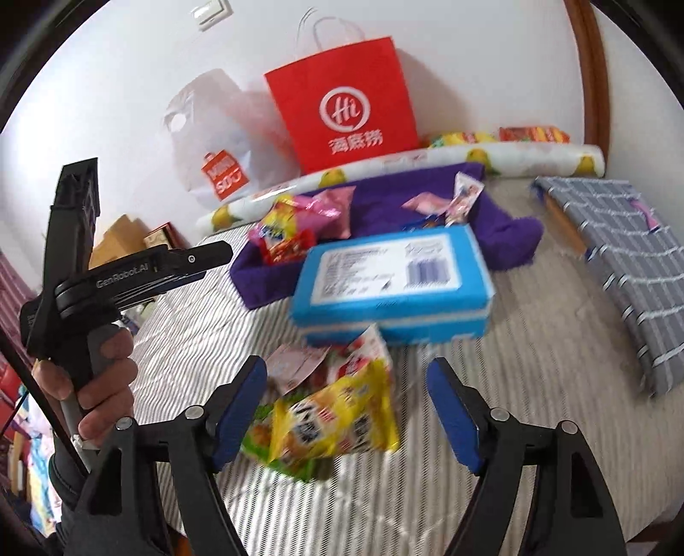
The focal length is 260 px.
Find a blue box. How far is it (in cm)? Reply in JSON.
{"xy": [426, 286], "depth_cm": 18.2}
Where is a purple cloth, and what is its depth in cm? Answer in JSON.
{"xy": [507, 240], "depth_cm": 22.1}
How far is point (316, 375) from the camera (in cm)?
20.5
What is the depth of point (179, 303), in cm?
38.4
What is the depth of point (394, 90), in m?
0.333
